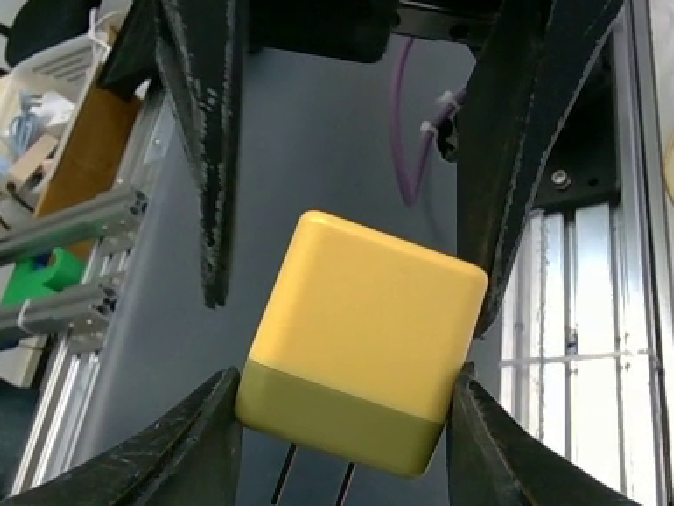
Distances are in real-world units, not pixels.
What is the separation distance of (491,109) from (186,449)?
104 mm

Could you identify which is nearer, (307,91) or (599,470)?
(599,470)

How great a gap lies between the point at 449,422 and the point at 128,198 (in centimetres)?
67.5

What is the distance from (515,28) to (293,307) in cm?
7.8

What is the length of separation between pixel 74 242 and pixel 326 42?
69.4 centimetres

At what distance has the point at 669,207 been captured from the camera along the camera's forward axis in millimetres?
413

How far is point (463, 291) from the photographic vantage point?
132mm

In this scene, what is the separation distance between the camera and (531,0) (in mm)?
143

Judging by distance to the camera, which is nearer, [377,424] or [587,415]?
[377,424]

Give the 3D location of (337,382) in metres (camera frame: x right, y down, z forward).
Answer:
(0.000, 0.025, 0.129)

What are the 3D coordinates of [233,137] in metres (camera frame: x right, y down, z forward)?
(-0.020, -0.023, 0.139)

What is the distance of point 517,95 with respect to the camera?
0.471ft

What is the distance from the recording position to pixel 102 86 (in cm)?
94.8

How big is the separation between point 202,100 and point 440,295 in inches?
2.30

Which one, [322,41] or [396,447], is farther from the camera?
[322,41]

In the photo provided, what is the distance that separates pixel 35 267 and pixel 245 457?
473 mm

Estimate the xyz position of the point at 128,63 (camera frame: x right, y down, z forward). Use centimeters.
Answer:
(-27.0, -24.4, 92.3)

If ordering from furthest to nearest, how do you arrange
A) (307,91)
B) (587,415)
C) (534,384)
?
(307,91) > (534,384) > (587,415)

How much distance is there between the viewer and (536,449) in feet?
0.310

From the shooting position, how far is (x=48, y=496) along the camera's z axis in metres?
0.080

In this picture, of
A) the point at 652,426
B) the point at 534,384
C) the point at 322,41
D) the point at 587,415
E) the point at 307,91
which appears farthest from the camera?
the point at 307,91

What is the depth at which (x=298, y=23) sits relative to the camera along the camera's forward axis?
7.15 inches

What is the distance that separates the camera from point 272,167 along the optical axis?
0.666 meters
